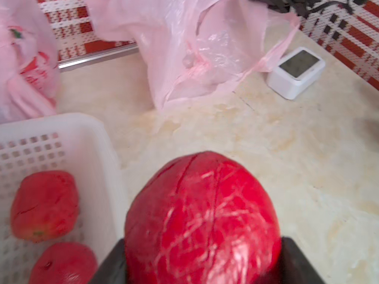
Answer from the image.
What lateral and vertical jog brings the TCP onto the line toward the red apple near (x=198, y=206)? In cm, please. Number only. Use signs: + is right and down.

-0.1, -2.9

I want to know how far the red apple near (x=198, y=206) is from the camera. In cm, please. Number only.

7.6

